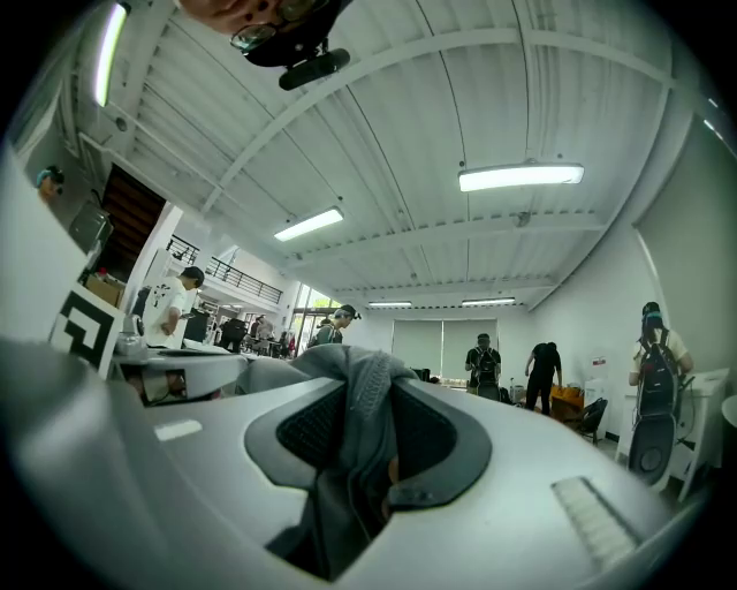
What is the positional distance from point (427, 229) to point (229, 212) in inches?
120.33

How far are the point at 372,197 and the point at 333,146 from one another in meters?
0.703

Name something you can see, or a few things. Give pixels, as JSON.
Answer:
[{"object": "cloth", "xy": [355, 409]}]

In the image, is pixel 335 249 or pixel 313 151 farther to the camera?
pixel 335 249

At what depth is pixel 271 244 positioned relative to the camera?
3.031 metres

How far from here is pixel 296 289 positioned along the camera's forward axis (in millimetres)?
5275

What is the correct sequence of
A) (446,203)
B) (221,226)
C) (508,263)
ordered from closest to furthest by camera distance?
(446,203) → (221,226) → (508,263)

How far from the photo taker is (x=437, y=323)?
4953mm

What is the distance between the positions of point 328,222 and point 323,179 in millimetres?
494

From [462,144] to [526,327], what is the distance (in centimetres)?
486.6

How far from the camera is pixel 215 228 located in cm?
212.6

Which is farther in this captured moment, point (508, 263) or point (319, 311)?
point (319, 311)

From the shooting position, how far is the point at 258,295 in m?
4.632

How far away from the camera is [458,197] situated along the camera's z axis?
1663 millimetres

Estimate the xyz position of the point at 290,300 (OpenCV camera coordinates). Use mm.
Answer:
(-2578, 320, 5087)

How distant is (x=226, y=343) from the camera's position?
2.609 metres

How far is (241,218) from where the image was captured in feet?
7.554

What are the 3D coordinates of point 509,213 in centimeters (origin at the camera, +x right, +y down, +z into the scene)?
(163.2, -91.5, 166.6)
